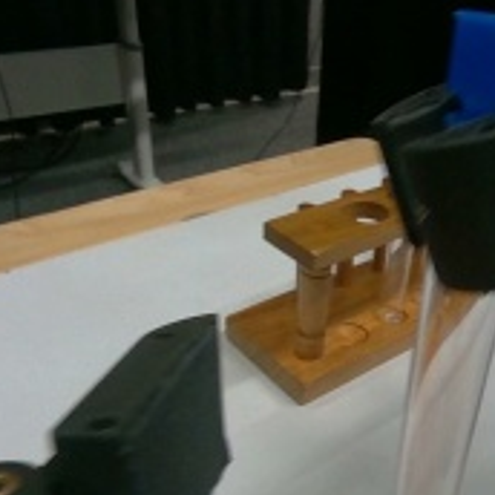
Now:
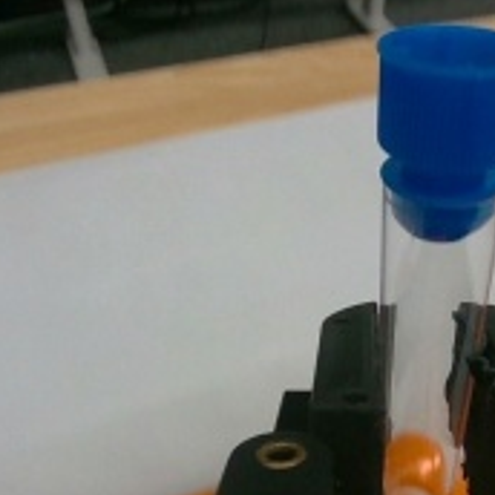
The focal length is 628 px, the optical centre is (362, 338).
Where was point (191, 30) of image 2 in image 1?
out of view
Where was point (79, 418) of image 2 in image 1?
out of view
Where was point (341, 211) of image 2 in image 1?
out of view
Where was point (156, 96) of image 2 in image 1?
out of view
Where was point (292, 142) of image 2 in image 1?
out of view
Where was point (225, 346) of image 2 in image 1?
out of view
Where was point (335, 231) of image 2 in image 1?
out of view
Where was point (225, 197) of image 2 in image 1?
out of view
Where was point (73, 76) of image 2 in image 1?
out of view
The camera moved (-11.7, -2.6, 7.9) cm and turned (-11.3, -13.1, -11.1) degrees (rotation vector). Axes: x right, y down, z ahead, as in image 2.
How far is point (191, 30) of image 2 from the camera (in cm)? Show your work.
Match in image 1: out of view, so can't triangulate
Estimated depth ≈ 164.4 cm
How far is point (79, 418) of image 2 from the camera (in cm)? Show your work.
Match in image 1: out of view, so can't triangulate
Estimated depth ≈ 18.6 cm
